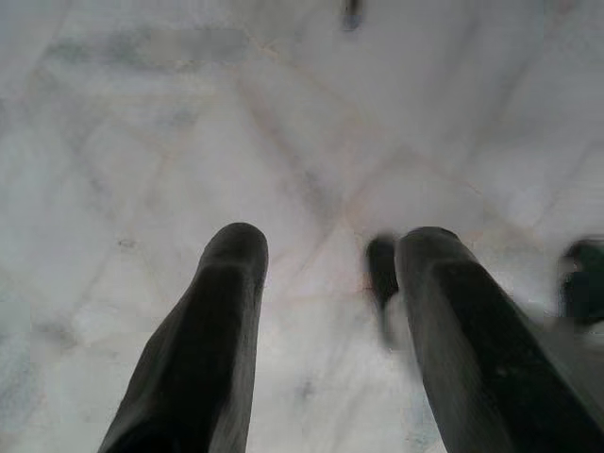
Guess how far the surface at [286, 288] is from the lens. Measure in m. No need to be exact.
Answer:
0.65m
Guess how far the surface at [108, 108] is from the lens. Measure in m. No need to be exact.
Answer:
0.68m
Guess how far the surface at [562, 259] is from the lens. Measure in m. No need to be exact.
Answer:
0.59m
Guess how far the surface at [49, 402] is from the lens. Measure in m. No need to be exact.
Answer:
0.75m
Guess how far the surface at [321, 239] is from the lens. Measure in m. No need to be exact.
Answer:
0.64m
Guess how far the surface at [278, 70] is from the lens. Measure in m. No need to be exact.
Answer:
0.63m
